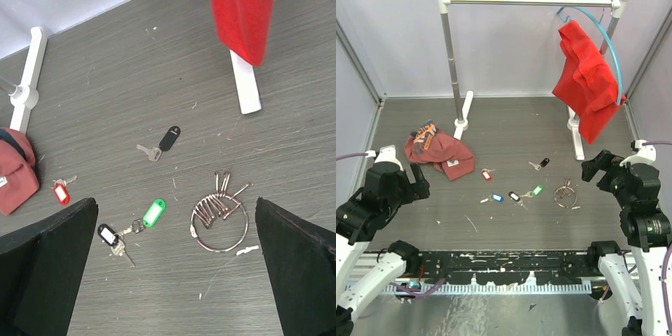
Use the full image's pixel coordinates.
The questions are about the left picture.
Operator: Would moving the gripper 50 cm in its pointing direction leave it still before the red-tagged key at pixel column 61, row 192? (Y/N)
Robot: N
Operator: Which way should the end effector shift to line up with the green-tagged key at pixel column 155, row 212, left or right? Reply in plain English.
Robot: To line up with the green-tagged key at pixel column 155, row 212, the gripper must shift left.
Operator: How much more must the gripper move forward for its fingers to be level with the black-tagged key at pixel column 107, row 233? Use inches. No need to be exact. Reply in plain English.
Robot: Along the gripper's pointing direction, the black-tagged key at pixel column 107, row 233 lies ahead of the fingertips by 5 in.
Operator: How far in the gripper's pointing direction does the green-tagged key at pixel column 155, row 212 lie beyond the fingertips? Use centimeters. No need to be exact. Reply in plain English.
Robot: Only counting the approach direction, the green-tagged key at pixel column 155, row 212 is forward of the fingertip plane by 15 cm.
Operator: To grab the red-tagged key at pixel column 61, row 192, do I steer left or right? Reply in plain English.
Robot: The lateral correction needed for the red-tagged key at pixel column 61, row 192 is to the left.
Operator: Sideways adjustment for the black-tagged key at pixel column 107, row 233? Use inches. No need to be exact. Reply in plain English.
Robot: The sideways correction needed to align the end effector with the black-tagged key at pixel column 107, row 233 is 5 in to the left.
